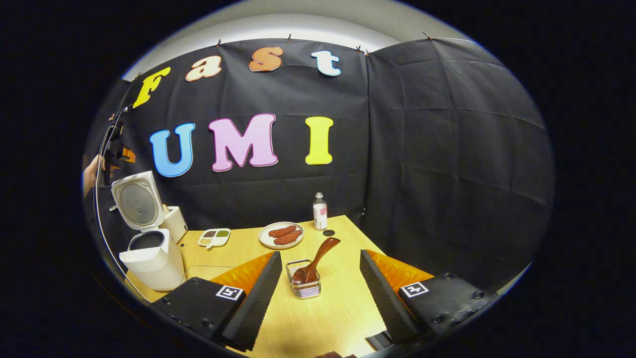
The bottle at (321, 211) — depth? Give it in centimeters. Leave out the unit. 70.4
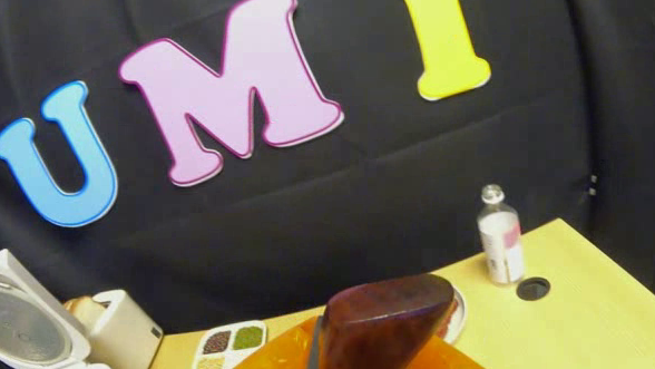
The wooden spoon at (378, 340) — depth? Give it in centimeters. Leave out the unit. 7.3
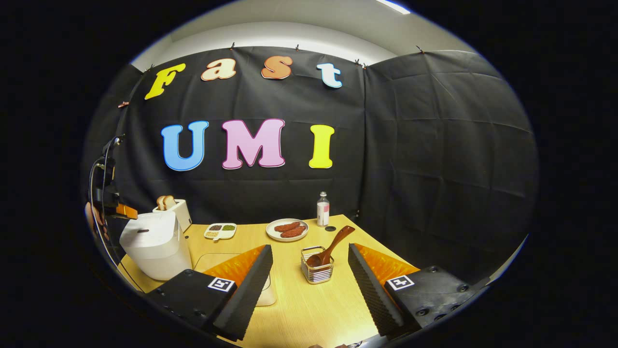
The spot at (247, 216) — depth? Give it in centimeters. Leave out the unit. 85.8
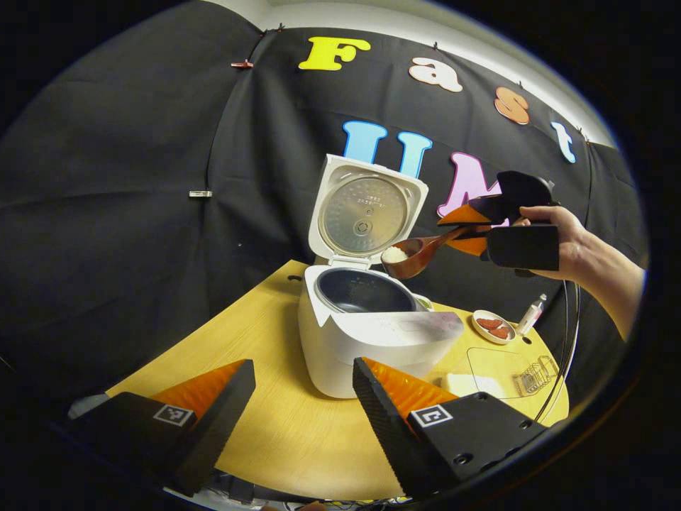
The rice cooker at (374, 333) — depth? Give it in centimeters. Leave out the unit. 25.8
